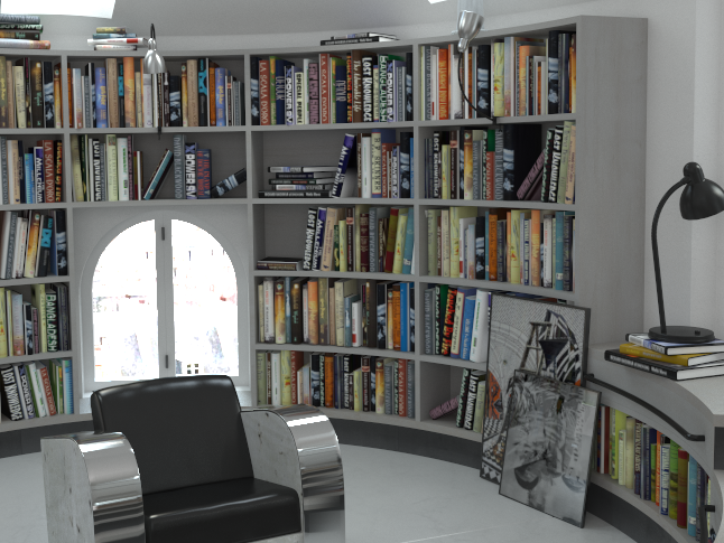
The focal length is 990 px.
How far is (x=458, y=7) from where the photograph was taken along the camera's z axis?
4694mm

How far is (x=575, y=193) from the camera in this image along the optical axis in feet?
13.7

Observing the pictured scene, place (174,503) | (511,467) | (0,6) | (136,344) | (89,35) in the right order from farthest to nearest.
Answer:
(136,344) → (89,35) → (0,6) → (511,467) → (174,503)

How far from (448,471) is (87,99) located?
2.59 meters

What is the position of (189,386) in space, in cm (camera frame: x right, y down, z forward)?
(-62, 41, 355)

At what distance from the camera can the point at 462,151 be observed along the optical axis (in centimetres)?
476

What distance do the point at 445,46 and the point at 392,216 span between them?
88cm

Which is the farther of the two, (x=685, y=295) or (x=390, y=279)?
(x=390, y=279)

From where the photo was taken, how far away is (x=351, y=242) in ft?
16.7

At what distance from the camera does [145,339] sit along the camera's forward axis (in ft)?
98.6

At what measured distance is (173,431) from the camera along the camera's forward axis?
3.43 meters

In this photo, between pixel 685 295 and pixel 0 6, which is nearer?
pixel 685 295

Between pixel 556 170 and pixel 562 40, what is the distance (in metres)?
0.55

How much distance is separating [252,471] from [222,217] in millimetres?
2296

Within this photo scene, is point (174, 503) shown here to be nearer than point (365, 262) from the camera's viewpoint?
Yes

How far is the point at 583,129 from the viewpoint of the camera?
413 cm

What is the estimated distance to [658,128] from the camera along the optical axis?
4.22 metres

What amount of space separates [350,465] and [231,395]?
4.68 ft

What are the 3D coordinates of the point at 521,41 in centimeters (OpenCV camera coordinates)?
(71, -102, 445)

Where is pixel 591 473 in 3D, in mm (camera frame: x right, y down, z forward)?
(912, 804, 4068)

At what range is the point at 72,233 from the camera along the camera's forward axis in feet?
16.5

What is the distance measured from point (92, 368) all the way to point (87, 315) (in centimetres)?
31

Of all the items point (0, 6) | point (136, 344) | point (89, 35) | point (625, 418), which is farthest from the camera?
point (136, 344)
